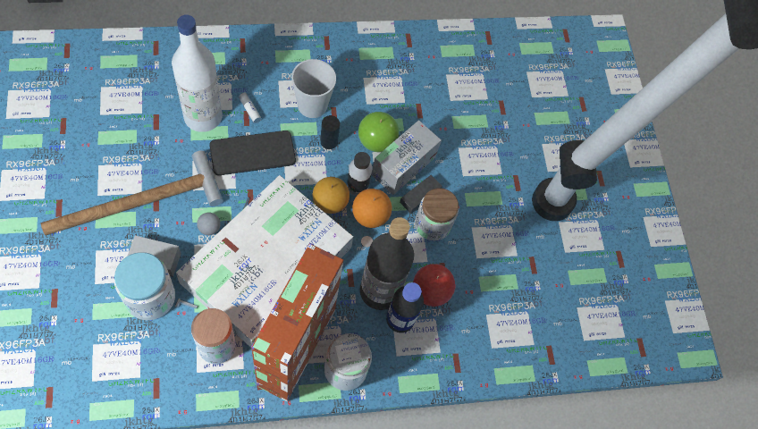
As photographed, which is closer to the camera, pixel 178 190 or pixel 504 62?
pixel 178 190

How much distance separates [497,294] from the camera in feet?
5.117

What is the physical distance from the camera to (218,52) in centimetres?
171.9

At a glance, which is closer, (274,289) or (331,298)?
(331,298)

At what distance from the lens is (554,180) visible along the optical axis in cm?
155.9

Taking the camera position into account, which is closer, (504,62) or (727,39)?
(727,39)

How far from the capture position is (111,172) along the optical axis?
5.191 ft

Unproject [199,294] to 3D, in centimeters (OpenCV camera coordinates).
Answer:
(-31.3, 14.0, 144.5)

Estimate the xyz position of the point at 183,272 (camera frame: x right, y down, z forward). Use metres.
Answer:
(-0.344, 0.101, 1.455)

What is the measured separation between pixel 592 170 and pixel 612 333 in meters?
0.319

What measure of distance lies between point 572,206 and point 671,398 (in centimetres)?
100.8

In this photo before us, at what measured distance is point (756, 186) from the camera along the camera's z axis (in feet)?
8.717

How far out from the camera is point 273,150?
5.340 feet

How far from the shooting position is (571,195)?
5.160ft

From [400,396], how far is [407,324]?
0.127 m

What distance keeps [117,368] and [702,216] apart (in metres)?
1.886

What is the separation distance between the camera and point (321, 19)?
275.4cm
